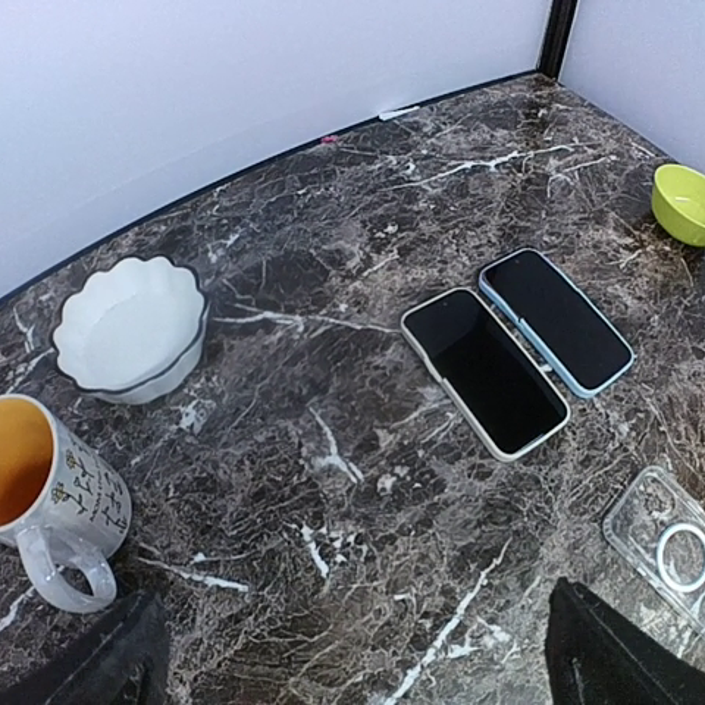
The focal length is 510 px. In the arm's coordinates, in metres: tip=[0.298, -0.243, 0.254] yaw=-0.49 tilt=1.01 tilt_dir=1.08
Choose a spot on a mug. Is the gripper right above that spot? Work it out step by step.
Mug: pixel (27, 485)
Going straight down, the gripper lands at: (355, 643)
Offset right in the image ≈ -0.227 m
Offset up in the image ≈ 0.083 m
Image right, in the arm's axes = (cos(yaw), sin(yaw)) = (cos(-0.49), sin(-0.49)) = (0.882, -0.471)
Image up, in the arm's axes = (-sin(yaw), cos(yaw)) = (0.471, 0.882)
Move = offset right * image right + offset up * image up = -0.227 * (0.882, -0.471) + 0.083 * (0.471, 0.882) = (-0.161, 0.180) m
Target = tip + move = (0.298, -0.243) + (-0.161, 0.180) = (0.137, -0.063) m
Distance to move = sqrt((-0.161)^2 + 0.180^2) = 0.241 m
Lined up (within 0.02 m)? 0.241 >= 0.02, so no
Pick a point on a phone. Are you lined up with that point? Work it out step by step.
Phone: pixel (470, 353)
Going straight down, the gripper lands at: (355, 643)
Offset right in the image ≈ 0.095 m
Offset up in the image ≈ 0.216 m
Image right, in the arm's axes = (cos(yaw), sin(yaw)) = (cos(-0.49), sin(-0.49)) = (0.882, -0.471)
Image up, in the arm's axes = (-sin(yaw), cos(yaw)) = (0.471, 0.882)
Move = offset right * image right + offset up * image up = 0.095 * (0.882, -0.471) + 0.216 * (0.471, 0.882) = (0.186, 0.146) m
Target = tip + move = (0.298, -0.243) + (0.186, 0.146) = (0.484, -0.097) m
Distance to move = sqrt(0.186^2 + 0.146^2) = 0.236 m
Lined up (within 0.02 m)? 0.236 >= 0.02, so no
